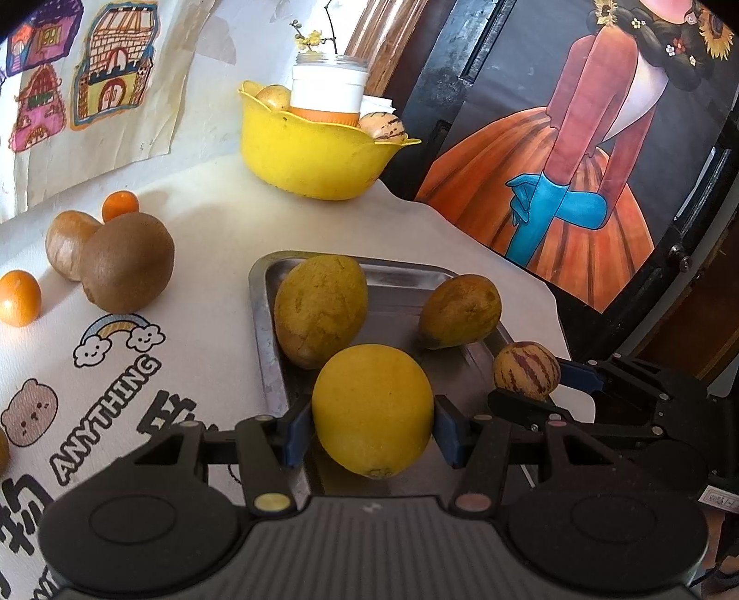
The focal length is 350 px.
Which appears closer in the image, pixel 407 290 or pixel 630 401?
pixel 630 401

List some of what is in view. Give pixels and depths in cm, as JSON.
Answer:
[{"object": "brown kiwi", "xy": [127, 262], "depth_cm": 14.6}, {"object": "desk", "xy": [222, 239], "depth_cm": 25.6}, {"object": "smooth round yellow fruit", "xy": [372, 409], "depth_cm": 12.4}, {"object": "yellow bowl", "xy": [314, 161], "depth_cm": 30.8}]

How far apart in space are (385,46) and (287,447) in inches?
19.32

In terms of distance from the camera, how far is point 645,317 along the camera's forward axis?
2.495 feet

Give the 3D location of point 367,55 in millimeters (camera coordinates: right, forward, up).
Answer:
(-5, 371, 366)

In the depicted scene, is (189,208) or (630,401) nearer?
(630,401)

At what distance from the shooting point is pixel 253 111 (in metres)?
0.28

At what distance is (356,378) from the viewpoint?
0.13 m

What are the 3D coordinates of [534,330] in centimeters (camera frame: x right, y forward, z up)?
(18.2, 35.3, -1.3)

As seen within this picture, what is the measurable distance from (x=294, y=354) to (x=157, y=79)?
0.897 feet

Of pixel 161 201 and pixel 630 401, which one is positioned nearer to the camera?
pixel 630 401

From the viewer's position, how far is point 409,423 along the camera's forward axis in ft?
0.41

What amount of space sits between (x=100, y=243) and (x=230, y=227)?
142 mm

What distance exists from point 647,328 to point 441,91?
2.697 ft

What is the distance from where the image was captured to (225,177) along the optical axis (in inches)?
13.13

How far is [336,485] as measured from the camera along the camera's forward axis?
0.15 meters

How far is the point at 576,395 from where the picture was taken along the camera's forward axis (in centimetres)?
27.8

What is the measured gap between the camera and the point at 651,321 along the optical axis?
0.73m
